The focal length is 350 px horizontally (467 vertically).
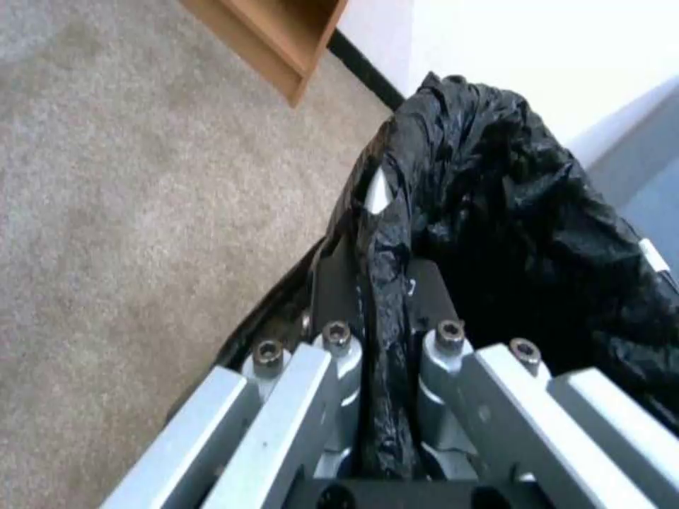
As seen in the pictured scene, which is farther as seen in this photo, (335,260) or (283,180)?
(283,180)

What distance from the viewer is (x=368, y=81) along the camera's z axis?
1012 mm

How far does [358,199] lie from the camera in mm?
125

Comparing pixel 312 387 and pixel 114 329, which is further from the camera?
pixel 114 329

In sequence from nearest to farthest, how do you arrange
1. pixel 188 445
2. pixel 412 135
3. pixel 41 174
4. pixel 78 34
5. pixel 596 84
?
pixel 188 445
pixel 412 135
pixel 41 174
pixel 78 34
pixel 596 84

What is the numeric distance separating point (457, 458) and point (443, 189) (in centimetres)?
10.7

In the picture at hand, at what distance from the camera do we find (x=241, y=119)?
617mm

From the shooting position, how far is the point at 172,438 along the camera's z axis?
0.063 m

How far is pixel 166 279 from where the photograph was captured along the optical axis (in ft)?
1.332

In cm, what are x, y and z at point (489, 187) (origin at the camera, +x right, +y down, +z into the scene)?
(8.2, -2.7, 19.0)

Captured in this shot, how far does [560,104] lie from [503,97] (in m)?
1.012

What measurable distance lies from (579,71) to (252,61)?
869 millimetres

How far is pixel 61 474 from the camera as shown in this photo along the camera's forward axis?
0.282 m

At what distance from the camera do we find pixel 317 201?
64.5cm

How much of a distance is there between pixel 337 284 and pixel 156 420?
31.6cm

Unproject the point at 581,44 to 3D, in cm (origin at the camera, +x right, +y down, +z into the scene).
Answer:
(63.5, -41.3, 90.8)

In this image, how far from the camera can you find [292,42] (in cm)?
70.6

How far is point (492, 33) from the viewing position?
92.0 centimetres

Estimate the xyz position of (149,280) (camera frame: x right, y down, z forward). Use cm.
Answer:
(-21.9, 2.4, 39.4)

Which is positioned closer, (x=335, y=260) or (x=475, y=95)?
(x=335, y=260)

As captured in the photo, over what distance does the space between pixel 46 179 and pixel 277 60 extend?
17.47 inches

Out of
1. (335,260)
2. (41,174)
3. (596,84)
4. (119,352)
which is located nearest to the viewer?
(335,260)

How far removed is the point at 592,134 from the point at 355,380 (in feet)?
4.024
